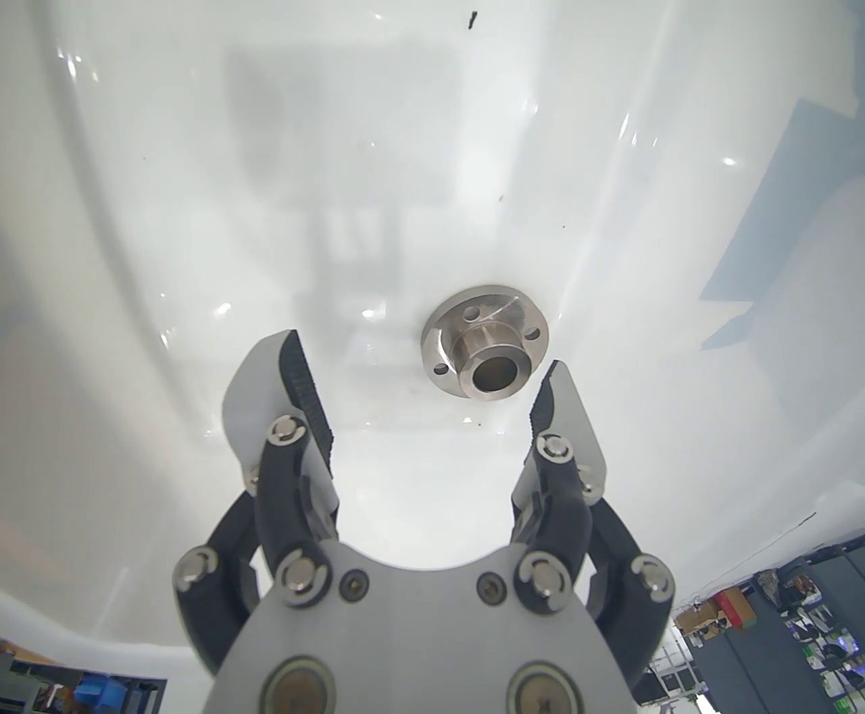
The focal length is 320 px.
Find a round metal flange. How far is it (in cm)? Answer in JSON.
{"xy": [484, 341], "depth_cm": 13.2}
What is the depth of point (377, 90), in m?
0.090
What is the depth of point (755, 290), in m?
0.147
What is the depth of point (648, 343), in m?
0.158
